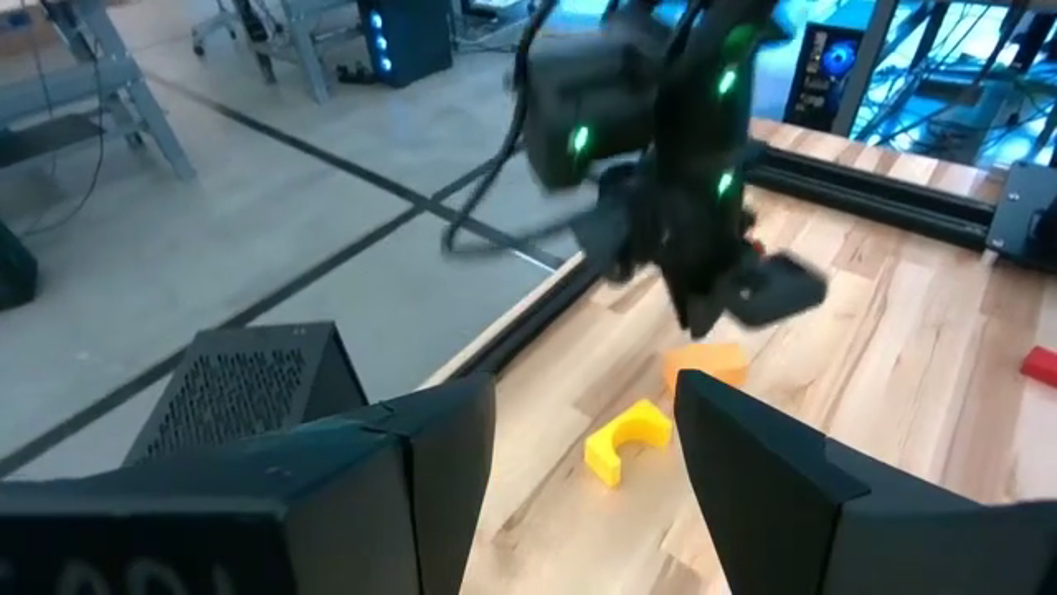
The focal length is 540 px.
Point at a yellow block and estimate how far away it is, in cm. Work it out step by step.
Position in the image: (639, 423)
Edges: (591, 470), (662, 413)
Size in pixels = √((662 - 591)² + (470 - 413)²) = 91 px
Real size ≈ 6.8 cm
Distance = focal length × real size / size in pixels = 540 × 6.8 / 91 = 40.4 cm
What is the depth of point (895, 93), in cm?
245.2
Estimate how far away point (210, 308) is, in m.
1.89
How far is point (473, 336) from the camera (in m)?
1.71
